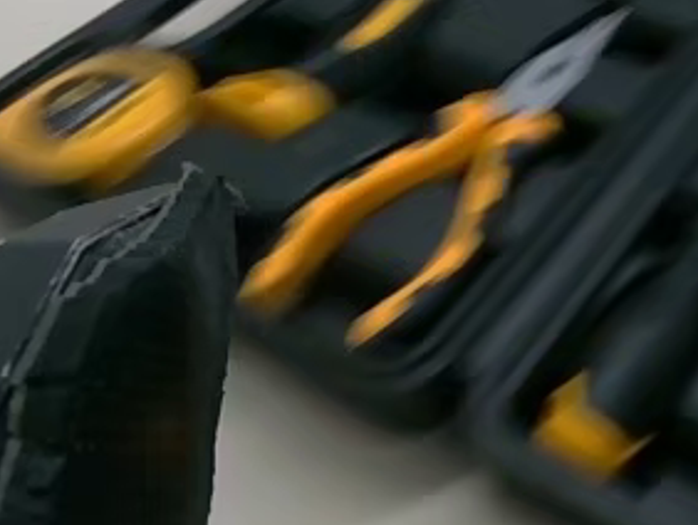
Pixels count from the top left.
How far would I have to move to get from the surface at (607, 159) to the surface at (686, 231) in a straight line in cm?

about 3.2cm

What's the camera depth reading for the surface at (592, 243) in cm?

about 24.1cm

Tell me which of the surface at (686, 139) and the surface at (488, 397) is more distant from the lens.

the surface at (686, 139)

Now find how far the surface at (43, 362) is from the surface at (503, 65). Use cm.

about 26.3cm

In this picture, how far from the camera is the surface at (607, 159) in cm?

about 26.7cm

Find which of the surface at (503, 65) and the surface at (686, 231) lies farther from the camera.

the surface at (503, 65)

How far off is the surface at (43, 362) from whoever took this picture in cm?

about 6.4cm

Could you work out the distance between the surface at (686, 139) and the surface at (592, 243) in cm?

about 5.4cm

